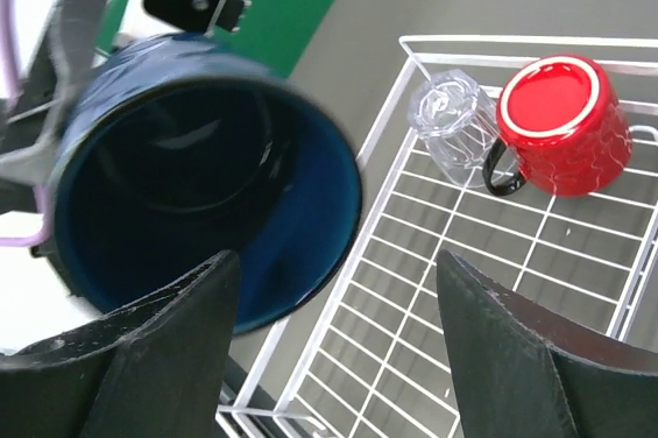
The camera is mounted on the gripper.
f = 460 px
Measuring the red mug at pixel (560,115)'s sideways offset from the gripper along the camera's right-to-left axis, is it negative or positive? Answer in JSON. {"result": "negative"}
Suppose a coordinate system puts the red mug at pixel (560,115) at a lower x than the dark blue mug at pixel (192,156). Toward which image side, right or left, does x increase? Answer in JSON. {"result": "left"}
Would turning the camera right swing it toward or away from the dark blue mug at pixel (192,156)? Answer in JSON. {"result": "away from"}
